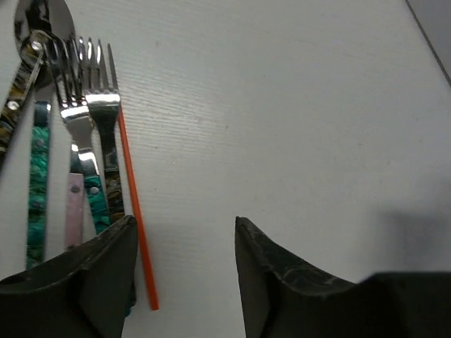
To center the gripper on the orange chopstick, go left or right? left
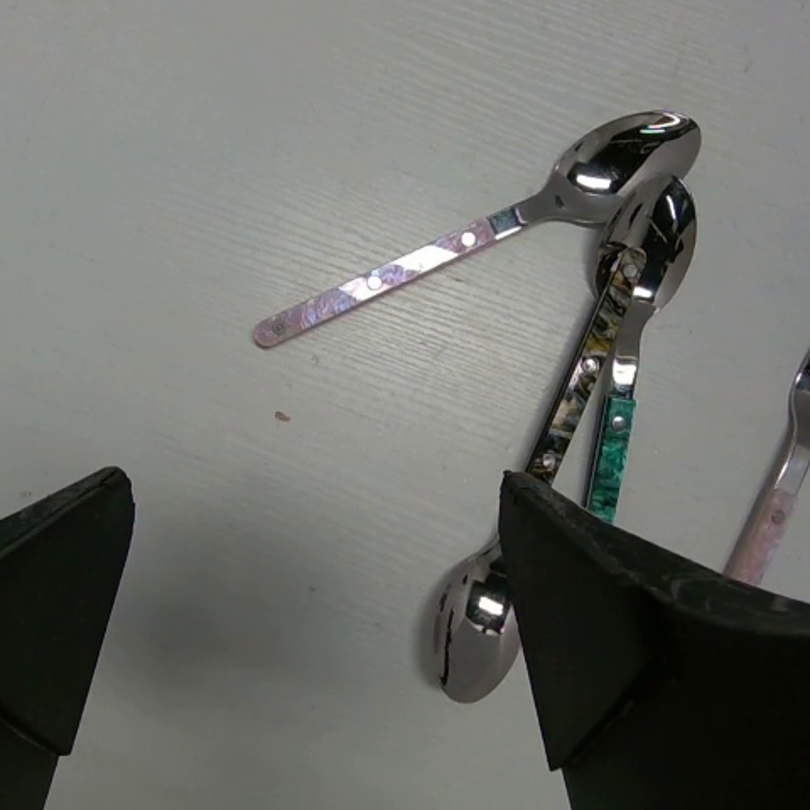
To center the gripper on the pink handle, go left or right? right
